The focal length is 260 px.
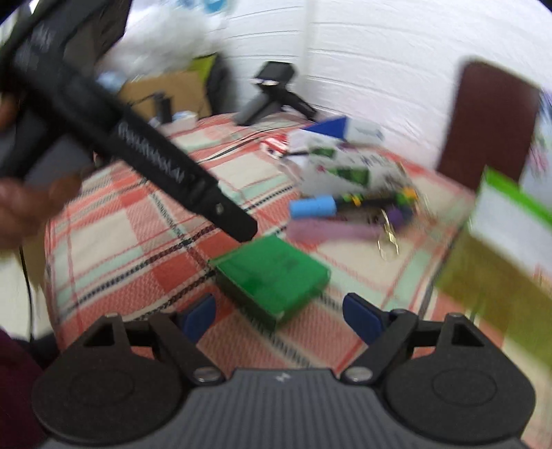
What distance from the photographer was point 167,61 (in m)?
0.562

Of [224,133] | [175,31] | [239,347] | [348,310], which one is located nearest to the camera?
[348,310]

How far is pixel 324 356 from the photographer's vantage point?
14.9cm

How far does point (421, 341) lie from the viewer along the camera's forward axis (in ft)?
0.262

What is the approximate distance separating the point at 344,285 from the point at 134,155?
0.169m

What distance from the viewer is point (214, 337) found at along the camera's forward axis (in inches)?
6.10

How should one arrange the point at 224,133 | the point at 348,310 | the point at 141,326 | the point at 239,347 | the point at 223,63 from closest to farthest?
the point at 141,326 → the point at 348,310 → the point at 239,347 → the point at 224,133 → the point at 223,63

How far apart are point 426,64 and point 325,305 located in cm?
47.1

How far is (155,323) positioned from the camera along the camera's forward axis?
0.078 metres

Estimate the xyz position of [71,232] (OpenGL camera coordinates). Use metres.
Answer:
(-0.240, 0.007, -0.219)

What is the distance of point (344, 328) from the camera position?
16.5cm

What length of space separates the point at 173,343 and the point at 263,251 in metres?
0.123

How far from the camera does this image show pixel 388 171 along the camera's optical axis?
240mm

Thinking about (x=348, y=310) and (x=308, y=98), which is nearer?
(x=348, y=310)

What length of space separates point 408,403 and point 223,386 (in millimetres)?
42

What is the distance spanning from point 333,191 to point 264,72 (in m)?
0.425

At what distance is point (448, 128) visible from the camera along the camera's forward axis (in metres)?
0.367

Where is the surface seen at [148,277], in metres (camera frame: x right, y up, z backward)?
(-0.110, -0.032, -0.188)

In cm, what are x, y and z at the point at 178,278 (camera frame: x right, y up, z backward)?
(-8.3, -3.2, -19.0)

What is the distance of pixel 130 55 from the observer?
1.593ft

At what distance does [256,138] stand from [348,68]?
11.16 inches

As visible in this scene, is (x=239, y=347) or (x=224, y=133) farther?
(x=224, y=133)

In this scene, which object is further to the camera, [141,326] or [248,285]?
[248,285]
